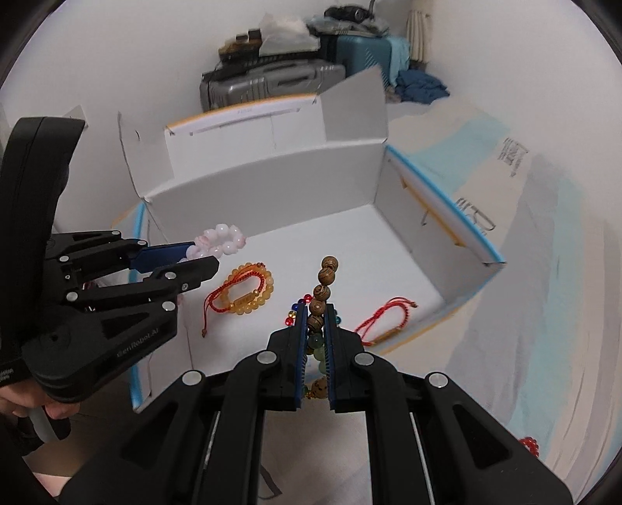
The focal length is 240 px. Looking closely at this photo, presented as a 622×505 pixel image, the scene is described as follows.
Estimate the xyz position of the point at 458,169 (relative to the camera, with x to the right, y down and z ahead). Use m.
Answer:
(0.365, -0.217, 0.513)

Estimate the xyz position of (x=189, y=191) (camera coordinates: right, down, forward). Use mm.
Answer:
(-152, -74, 251)

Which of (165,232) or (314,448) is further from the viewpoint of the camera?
(165,232)

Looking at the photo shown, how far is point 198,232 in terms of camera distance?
11.86 inches

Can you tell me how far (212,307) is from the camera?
25.8 centimetres

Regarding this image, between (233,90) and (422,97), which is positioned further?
(422,97)

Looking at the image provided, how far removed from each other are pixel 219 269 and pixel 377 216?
0.838ft

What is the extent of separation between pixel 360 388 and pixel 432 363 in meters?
0.235

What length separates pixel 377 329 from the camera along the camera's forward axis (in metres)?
0.267

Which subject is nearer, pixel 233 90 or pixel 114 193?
pixel 233 90

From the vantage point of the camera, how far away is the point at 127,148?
199 millimetres

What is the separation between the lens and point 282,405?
0.062 meters

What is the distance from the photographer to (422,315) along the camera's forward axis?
0.908 feet

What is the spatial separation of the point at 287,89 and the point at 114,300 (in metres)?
0.700

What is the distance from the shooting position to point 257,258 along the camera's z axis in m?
0.325

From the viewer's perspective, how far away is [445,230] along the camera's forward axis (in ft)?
0.833

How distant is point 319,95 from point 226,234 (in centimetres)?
43.6

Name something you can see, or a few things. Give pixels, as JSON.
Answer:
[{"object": "striped bedsheet", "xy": [544, 272]}, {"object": "orange bead bracelet", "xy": [249, 291]}, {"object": "red bead bracelet", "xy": [531, 445]}, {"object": "brown wooden bead bracelet", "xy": [325, 288]}]
